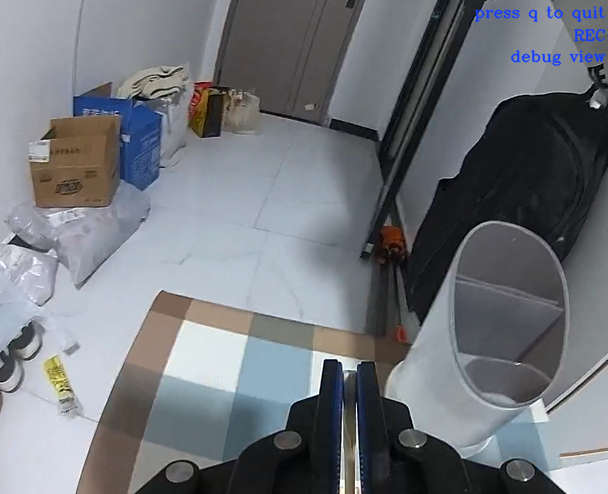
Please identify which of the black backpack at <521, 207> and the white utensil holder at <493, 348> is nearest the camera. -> the white utensil holder
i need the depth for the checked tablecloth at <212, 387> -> roughly 26.1 cm
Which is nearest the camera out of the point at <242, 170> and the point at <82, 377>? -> the point at <82, 377>
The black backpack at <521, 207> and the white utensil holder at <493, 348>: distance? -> roughly 23.8 cm
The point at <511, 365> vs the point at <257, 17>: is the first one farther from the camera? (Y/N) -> N
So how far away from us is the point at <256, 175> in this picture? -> roughly 149.3 cm
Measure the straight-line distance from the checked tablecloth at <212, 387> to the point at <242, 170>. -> roughly 133.0 cm
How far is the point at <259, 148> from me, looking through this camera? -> roughly 174.8 cm
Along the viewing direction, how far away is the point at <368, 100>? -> roughly 220.2 cm
